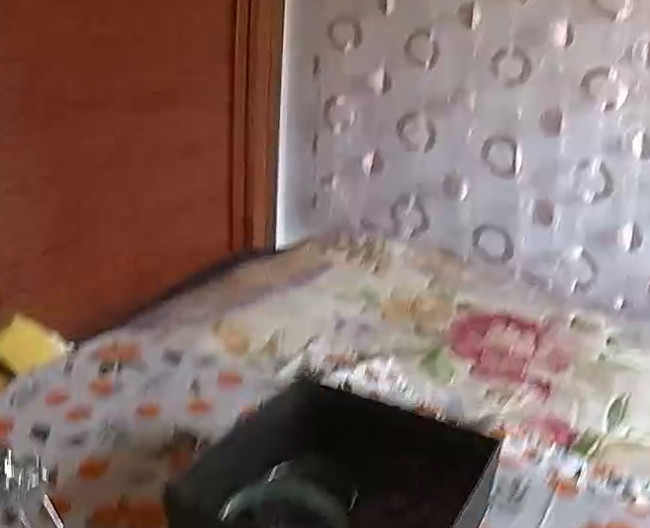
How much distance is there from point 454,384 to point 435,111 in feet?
4.59

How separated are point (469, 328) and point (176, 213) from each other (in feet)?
2.20

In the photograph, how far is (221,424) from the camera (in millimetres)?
406

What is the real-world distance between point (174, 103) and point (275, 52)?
4.057 feet

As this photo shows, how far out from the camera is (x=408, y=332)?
1.19m

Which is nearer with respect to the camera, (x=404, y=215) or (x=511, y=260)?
(x=511, y=260)

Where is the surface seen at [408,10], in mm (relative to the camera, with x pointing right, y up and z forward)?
(293, 958, 2117)

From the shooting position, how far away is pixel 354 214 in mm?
2445

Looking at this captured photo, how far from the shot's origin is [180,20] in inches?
47.09

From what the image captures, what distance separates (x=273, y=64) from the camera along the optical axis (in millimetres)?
2369

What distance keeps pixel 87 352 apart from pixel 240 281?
756mm

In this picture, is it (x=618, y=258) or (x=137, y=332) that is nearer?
(x=137, y=332)

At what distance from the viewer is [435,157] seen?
2216 mm

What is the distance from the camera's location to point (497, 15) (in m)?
1.96

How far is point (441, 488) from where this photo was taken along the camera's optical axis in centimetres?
31.4

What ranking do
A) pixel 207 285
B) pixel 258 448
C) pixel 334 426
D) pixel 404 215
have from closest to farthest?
pixel 258 448 → pixel 334 426 → pixel 207 285 → pixel 404 215

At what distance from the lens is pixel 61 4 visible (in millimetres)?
936

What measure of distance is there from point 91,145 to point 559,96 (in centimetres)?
152.1

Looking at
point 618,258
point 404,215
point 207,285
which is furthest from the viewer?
point 404,215

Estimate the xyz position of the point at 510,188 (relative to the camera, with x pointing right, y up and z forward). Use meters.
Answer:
(0.646, 0.290, 2.103)

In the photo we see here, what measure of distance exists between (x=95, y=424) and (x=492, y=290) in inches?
46.45

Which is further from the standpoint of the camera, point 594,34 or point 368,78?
point 368,78

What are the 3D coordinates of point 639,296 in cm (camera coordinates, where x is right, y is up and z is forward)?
(109.1, -5.9, 193.7)
